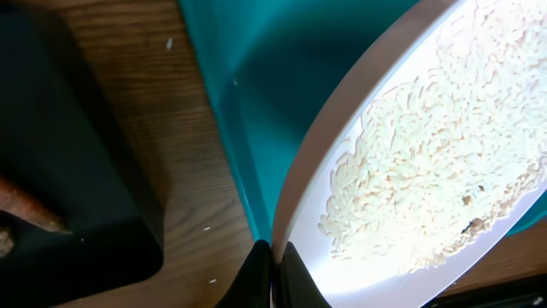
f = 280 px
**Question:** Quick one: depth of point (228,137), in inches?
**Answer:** around 7.4 in

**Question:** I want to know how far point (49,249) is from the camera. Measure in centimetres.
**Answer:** around 21.9 cm

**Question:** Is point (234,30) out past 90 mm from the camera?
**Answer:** yes

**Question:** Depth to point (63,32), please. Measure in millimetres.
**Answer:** around 159 mm

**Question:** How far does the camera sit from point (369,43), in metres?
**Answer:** around 0.190 m

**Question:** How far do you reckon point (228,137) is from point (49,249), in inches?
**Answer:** around 6.9 in

